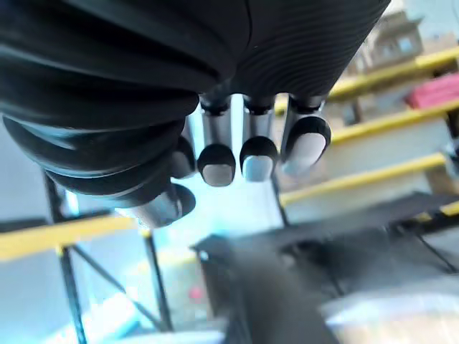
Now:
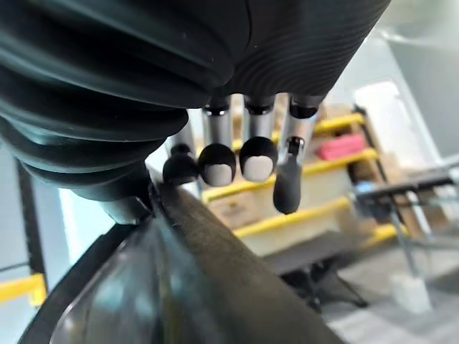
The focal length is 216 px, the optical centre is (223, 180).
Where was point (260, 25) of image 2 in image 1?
on the gripper
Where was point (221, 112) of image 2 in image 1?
on the gripper
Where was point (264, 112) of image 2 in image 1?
on the gripper
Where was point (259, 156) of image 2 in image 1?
moved
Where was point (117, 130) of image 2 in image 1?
on the gripper
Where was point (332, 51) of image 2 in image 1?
on the gripper
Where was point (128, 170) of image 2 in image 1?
on the gripper
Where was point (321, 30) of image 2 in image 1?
on the gripper
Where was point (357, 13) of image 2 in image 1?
on the gripper
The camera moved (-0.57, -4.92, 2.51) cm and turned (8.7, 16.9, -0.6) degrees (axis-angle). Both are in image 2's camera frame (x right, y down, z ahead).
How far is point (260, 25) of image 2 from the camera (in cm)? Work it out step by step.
Match in image 1: it moves with the camera, so can't triangulate
Depth ≈ 6.0 cm
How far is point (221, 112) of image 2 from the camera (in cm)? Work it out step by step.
Match in image 1: it moves with the camera, so can't triangulate
Depth ≈ 12.1 cm
